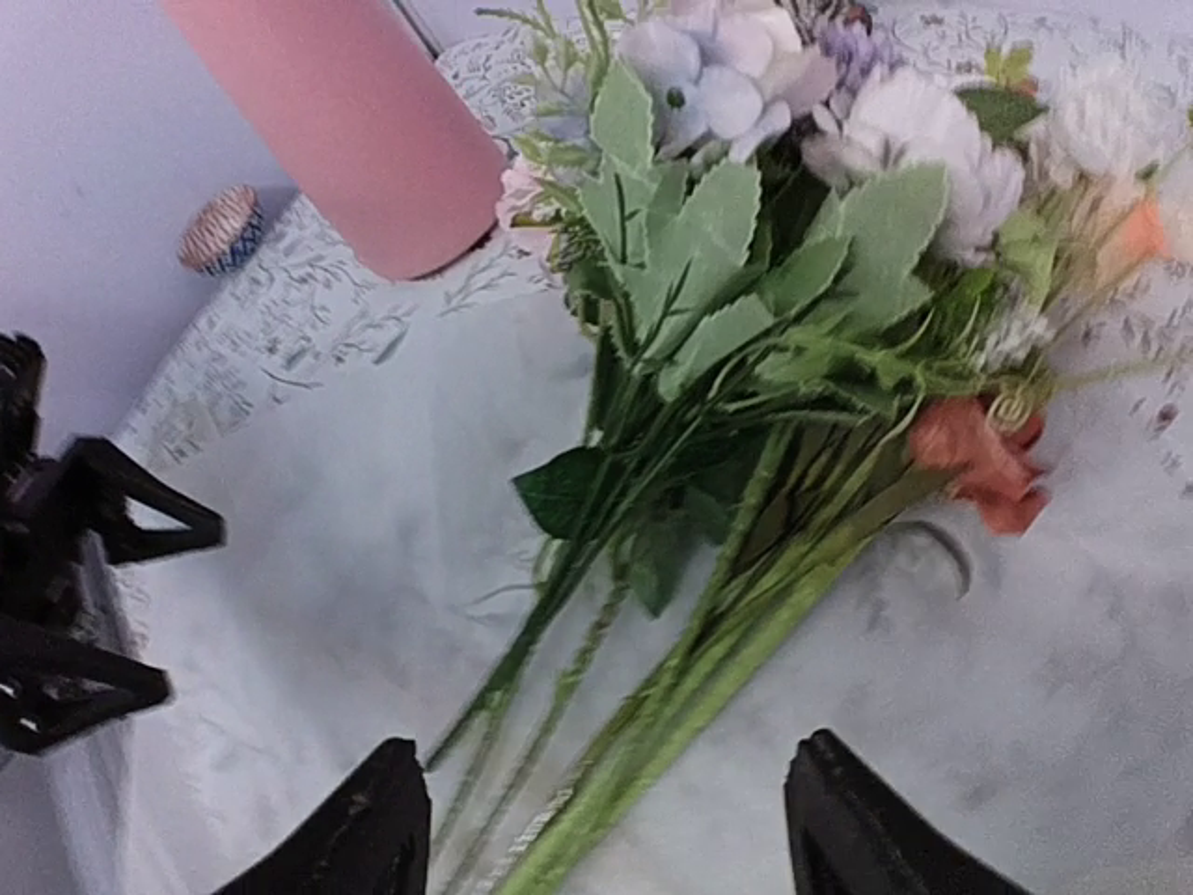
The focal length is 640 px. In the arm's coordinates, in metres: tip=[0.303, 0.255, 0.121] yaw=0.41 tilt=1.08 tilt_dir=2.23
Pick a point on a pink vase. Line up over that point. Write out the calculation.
Pink vase: at (332, 82)
Going straight down, the gripper lands at: (754, 784)
Offset right in the picture ~ -0.136 m
Offset up in the picture ~ 0.311 m
Picture right, in the arm's axes = (cos(yaw), sin(yaw)) = (cos(0.41), sin(0.41)) = (0.917, 0.399)
Picture up, in the arm's axes = (-sin(yaw), cos(yaw)) = (-0.399, 0.917)
Move = offset right * picture right + offset up * picture up = -0.136 * (0.917, 0.399) + 0.311 * (-0.399, 0.917) = (-0.249, 0.231) m
Target = tip + move = (0.303, 0.255) + (-0.249, 0.231) = (0.054, 0.486) m
Length of the move = sqrt((-0.249)**2 + 0.231**2) = 0.340 m
Lined up before moving (within 0.02 m)? 0.340 >= 0.02, so no
